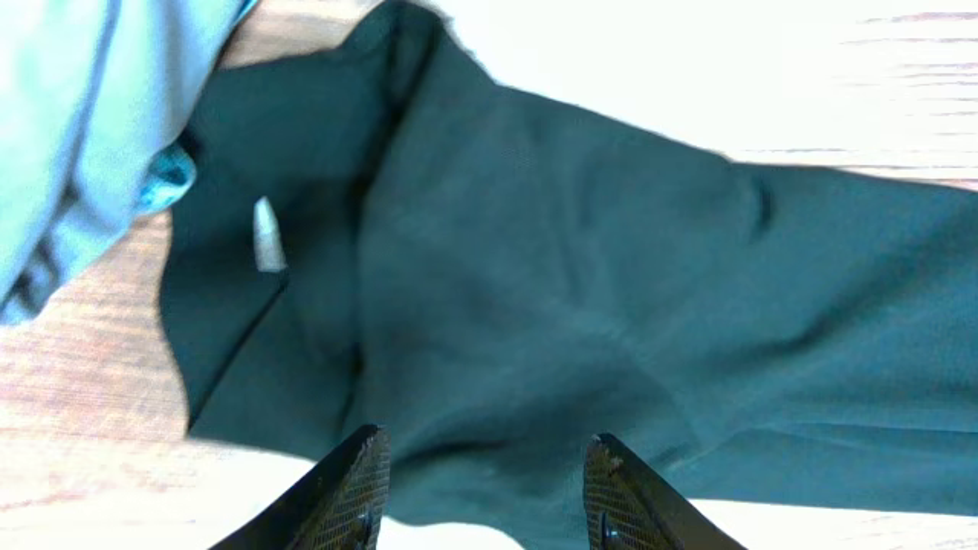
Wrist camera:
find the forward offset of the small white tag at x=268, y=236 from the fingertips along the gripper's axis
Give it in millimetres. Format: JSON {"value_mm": 123}
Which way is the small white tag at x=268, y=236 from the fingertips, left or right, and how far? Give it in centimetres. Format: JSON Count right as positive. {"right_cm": -9.3}
